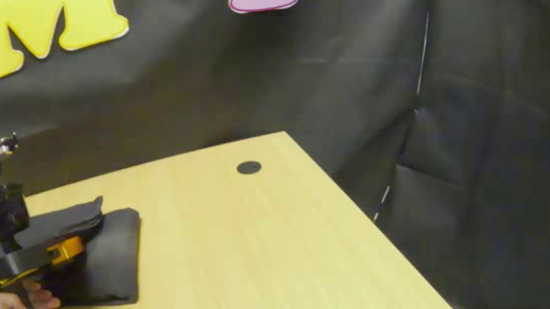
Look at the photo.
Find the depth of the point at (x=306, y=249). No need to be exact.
about 7 in

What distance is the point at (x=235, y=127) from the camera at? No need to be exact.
about 13 in

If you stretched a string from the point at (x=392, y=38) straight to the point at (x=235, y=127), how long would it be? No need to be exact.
about 8 in

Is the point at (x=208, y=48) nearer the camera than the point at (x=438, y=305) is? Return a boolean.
false

